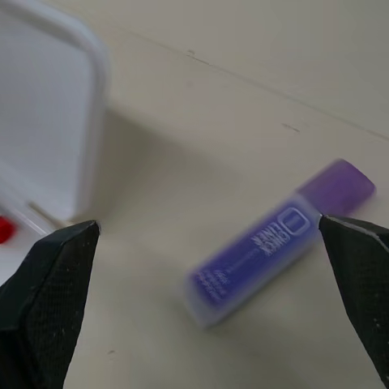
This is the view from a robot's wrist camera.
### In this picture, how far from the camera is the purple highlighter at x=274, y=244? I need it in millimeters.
156 millimeters

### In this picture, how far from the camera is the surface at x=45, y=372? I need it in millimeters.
62 millimeters

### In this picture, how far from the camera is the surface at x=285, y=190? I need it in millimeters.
185 millimeters

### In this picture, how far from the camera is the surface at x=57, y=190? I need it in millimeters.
179 millimeters

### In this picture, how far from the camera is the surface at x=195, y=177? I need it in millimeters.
186 millimeters

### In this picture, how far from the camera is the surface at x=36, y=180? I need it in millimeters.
183 millimeters

